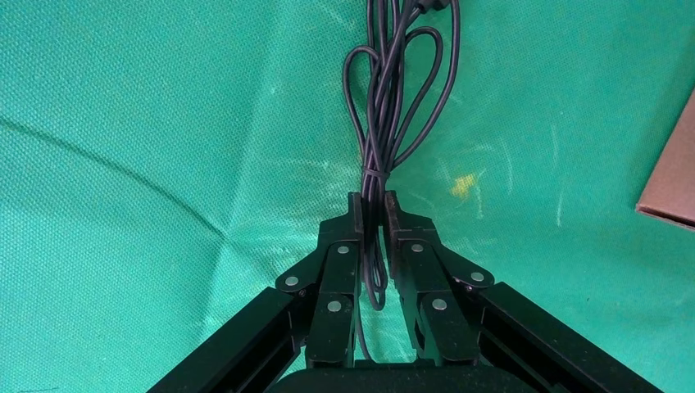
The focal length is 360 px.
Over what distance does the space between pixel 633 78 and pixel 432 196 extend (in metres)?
0.137

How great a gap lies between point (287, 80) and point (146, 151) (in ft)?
0.216

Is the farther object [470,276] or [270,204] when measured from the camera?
[270,204]

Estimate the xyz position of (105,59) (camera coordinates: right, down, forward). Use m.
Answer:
(-0.093, -0.054, 0.135)

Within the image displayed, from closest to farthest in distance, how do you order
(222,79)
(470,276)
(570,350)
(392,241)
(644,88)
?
(570,350)
(470,276)
(392,241)
(222,79)
(644,88)

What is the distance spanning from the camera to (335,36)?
0.154m

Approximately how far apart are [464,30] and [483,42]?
0.040ft

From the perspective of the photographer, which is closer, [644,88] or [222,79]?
[222,79]

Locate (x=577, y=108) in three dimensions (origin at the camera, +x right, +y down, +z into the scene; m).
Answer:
(0.127, -0.052, 0.198)

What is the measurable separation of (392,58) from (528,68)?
88mm

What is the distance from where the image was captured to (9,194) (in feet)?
0.456

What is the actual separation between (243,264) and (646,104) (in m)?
0.246

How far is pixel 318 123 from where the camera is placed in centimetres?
16.3

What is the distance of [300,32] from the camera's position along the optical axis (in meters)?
0.150

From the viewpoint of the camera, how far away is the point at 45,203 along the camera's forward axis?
0.143 meters

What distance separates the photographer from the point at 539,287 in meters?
0.231

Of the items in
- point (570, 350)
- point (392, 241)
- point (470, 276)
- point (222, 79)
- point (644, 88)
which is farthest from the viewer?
point (644, 88)

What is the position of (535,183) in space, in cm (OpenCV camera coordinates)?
(10.7, -1.0, 20.6)

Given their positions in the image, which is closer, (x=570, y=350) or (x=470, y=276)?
(x=570, y=350)

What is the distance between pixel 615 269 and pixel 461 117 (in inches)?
6.64

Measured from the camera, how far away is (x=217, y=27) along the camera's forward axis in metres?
0.142

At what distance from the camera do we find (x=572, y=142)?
20.4 cm

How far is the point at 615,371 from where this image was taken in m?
0.071
